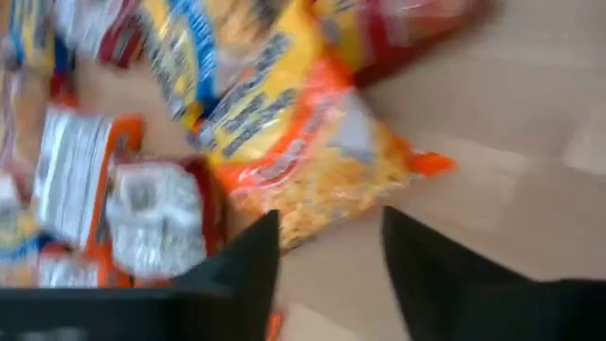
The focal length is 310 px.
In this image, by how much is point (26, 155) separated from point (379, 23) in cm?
37.1

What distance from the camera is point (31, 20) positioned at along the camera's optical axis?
0.306 meters

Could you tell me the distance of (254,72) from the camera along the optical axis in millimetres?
164

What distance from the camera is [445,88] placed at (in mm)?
176

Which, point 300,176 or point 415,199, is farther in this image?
point 415,199

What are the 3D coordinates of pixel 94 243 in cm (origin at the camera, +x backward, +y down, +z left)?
(-27.1, 6.5, 18.5)

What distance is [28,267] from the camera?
13.01 inches

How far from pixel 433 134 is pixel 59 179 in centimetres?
32.6

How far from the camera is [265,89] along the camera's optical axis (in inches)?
6.33

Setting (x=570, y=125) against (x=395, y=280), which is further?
(x=570, y=125)

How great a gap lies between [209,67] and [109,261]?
0.628 ft

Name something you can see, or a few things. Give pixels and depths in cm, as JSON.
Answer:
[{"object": "orange-and-yellow packet", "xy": [312, 161], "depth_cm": 15.2}]

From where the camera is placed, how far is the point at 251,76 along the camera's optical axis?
165mm

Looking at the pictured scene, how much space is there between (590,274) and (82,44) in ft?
1.273

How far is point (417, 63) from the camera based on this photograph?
0.182 m

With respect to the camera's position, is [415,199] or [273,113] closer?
[273,113]

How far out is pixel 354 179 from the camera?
0.477 feet

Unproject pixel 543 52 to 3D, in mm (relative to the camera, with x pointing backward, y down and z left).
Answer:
(-156, -61, -124)
